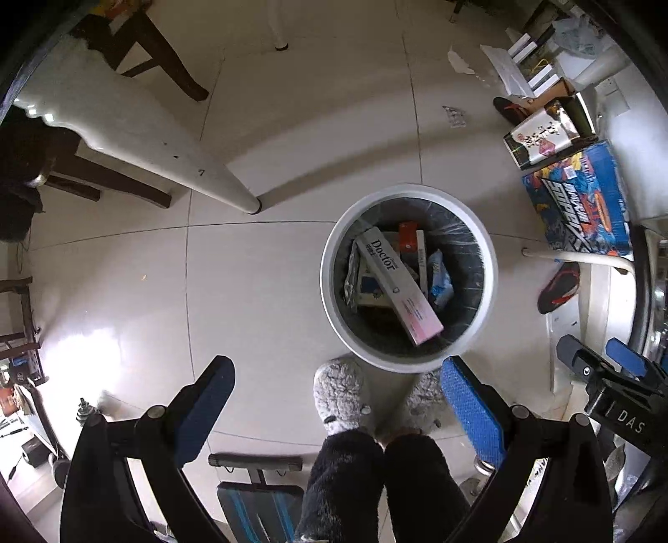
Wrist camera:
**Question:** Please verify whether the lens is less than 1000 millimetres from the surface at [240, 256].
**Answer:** Yes

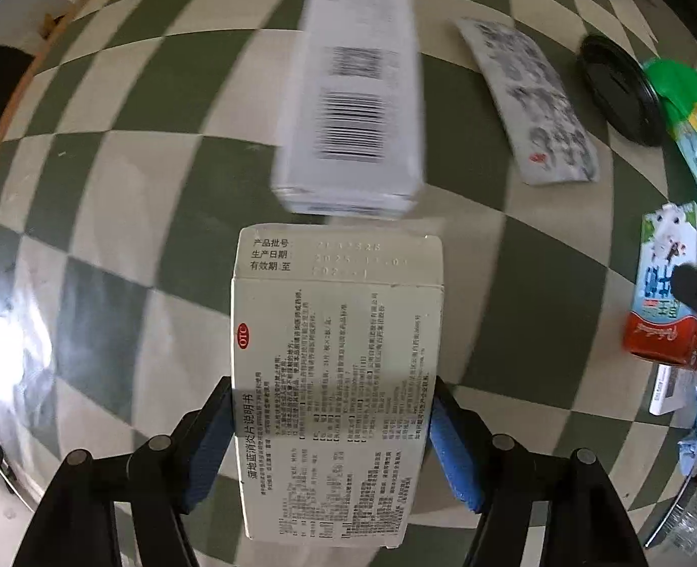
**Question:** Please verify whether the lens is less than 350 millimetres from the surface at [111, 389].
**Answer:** Yes

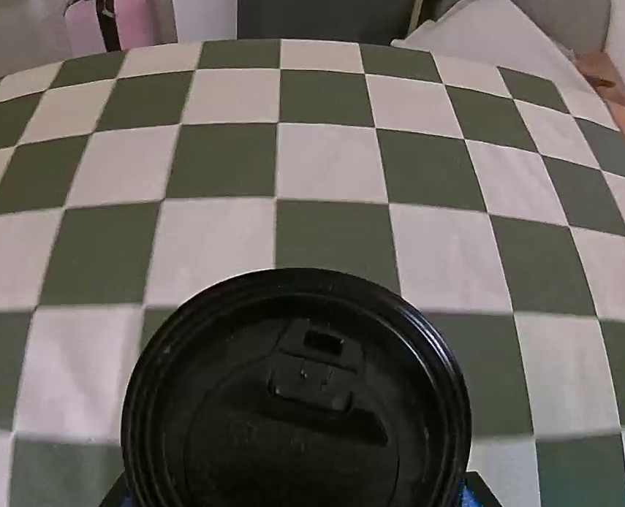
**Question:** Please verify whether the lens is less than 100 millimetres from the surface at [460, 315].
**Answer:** No

